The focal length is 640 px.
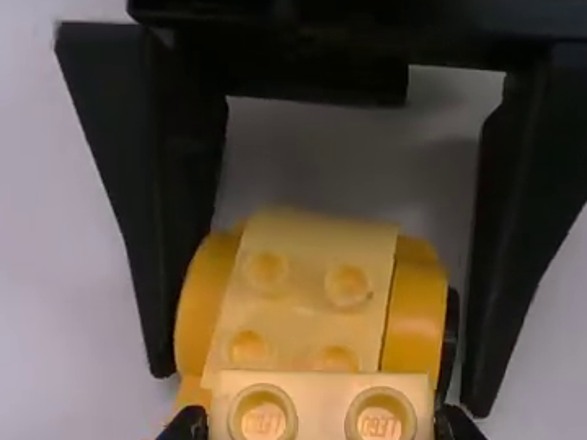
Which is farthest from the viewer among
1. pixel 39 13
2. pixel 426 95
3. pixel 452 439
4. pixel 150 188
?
pixel 39 13

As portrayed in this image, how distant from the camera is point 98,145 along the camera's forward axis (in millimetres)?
130

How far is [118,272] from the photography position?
6.93 inches

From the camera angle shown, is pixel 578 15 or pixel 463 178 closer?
pixel 578 15

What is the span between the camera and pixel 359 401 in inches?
3.56

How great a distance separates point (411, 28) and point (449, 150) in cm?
7.5

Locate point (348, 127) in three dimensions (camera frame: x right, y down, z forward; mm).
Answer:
(17, -28, 193)

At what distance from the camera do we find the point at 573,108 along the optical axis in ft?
0.368

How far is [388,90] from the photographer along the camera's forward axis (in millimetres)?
165

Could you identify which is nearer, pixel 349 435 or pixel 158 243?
pixel 349 435

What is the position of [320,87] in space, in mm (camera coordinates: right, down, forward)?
(7, -35, 165)

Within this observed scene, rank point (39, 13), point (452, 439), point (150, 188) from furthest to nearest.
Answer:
1. point (39, 13)
2. point (150, 188)
3. point (452, 439)

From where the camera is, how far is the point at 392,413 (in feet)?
0.300

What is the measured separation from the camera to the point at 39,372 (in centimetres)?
16.4

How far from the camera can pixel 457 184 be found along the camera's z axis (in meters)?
0.180

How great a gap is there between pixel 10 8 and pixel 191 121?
12.7 centimetres

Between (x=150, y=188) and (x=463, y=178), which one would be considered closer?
(x=150, y=188)

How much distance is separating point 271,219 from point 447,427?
6.2 centimetres

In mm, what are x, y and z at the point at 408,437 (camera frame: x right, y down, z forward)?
(16, 30, 88)

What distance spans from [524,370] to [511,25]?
0.084 metres

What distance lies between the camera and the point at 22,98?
8.25 inches

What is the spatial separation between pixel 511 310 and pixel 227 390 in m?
0.063

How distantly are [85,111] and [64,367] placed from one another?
0.235 ft
